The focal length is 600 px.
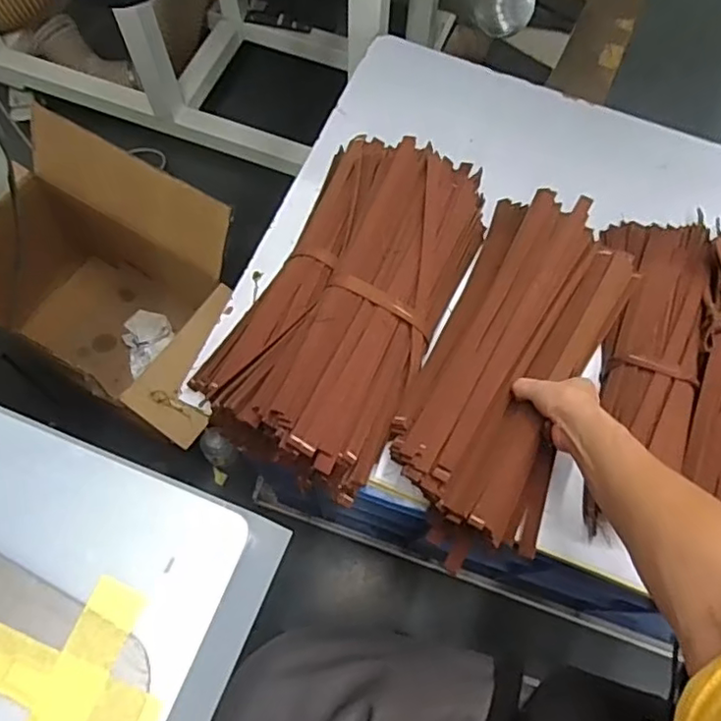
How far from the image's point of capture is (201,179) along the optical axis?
1470mm

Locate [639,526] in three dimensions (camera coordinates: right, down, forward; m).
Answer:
(0.189, 0.112, 0.405)

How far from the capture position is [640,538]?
402 mm

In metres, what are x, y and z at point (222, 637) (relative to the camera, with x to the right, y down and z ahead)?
(-0.063, 0.125, 0.272)

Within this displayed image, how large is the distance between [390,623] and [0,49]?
1476mm

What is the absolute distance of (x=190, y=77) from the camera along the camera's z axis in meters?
1.336

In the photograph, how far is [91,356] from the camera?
4.069ft

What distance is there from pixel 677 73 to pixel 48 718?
2.021m

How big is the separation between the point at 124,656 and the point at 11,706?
0.050 m

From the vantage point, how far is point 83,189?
104.8 cm

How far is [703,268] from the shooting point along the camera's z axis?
0.695 meters

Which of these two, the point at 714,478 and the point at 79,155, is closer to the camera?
the point at 714,478

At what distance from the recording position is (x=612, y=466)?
46.0 centimetres

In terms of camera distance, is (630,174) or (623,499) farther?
(630,174)

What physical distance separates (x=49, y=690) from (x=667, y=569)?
34.1 centimetres

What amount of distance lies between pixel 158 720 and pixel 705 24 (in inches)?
78.08

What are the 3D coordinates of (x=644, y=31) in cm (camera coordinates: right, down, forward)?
(81.2, -93.9, 171.1)

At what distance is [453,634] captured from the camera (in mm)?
1101

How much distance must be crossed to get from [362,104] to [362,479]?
537mm

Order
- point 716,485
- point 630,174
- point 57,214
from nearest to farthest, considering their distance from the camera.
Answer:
point 716,485, point 630,174, point 57,214

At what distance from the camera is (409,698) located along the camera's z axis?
1.432 ft

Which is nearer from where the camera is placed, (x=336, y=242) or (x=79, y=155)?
(x=336, y=242)

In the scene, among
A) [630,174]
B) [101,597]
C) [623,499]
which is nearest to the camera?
[101,597]
